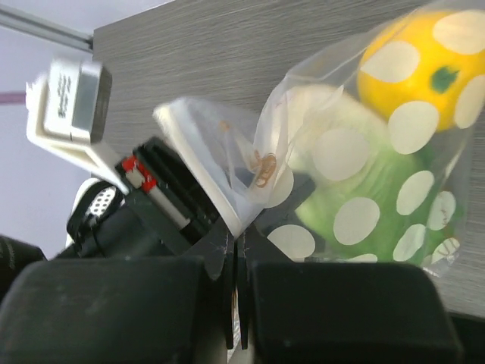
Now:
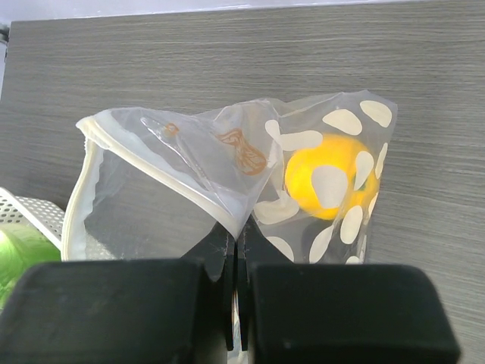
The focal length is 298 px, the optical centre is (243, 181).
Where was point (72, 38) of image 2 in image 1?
[142, 31]
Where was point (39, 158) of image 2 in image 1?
[127, 150]
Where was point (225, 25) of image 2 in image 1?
out of view
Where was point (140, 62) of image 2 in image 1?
[206, 40]
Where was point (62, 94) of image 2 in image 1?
[139, 87]
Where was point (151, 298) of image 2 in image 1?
on the gripper
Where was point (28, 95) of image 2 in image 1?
[112, 93]
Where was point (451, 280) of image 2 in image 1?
out of view
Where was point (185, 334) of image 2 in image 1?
on the gripper
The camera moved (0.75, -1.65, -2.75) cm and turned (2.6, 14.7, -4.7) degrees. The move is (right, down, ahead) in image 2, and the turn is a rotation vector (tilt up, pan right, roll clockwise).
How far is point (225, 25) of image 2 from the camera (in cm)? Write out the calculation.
Same point in image 1: out of view, so can't triangulate
Estimated depth: about 38.2 cm
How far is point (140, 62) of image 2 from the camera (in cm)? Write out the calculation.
Same point in image 1: (206, 40)
Lens distortion: small
With the camera's turn undone = (206, 40) rotated by (-2.6, -14.7, 4.7) degrees = (138, 42)
Disparity in y = 42 - 62 = -20 px
Pixels from centre = 42 - 181 = -139 px
Depth = (focal length * move down - pixels from centre * move ahead) / disparity = (298 * (-1.65) - (-139) * (-2.75)) / (-20) = (-491.7 - 382.25) / (-20) = -873.95 / (-20) = 43.7 cm
